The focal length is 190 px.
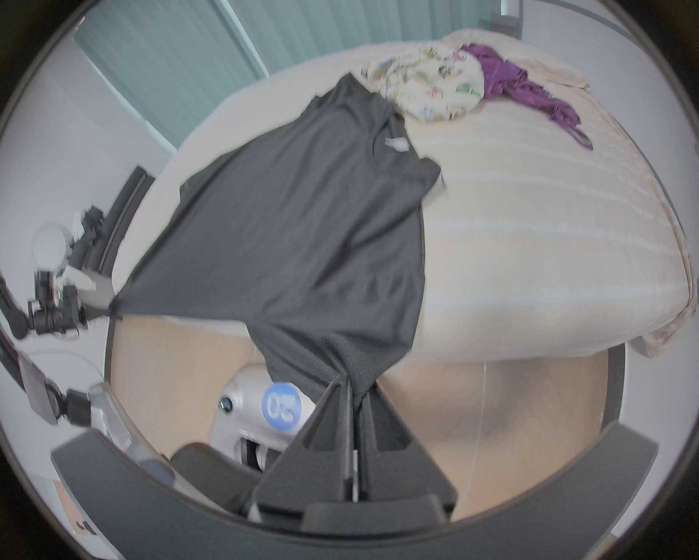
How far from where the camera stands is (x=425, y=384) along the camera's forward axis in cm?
50.2

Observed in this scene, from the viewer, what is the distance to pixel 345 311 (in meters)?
0.171

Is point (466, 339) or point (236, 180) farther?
point (236, 180)

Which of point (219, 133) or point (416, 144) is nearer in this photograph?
point (416, 144)

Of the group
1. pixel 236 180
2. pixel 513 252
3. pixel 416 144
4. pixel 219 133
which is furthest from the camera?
pixel 219 133

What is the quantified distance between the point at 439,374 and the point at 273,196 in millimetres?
611

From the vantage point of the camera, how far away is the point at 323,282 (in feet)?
0.614

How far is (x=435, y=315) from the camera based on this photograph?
170mm

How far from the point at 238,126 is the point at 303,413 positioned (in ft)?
2.767

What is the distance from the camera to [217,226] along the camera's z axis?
0.888ft

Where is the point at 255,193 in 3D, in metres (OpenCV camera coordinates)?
(-0.151, -0.140, 0.269)

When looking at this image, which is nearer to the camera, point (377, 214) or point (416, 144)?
point (377, 214)

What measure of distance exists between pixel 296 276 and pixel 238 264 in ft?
0.330

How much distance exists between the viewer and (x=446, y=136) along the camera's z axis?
0.741 feet

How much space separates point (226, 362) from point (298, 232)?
0.780 metres

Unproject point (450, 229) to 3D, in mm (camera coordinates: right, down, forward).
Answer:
(108, -54, 183)

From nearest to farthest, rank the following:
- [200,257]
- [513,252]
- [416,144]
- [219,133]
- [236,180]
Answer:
[513,252], [416,144], [200,257], [236,180], [219,133]

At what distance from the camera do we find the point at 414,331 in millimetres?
158

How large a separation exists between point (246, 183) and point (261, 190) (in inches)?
2.37

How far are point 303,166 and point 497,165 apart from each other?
0.943 ft

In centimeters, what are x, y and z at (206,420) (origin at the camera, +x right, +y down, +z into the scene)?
(-66.2, 64.8, 61.3)

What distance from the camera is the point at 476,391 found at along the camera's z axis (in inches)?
17.59

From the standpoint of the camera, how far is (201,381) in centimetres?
68.6
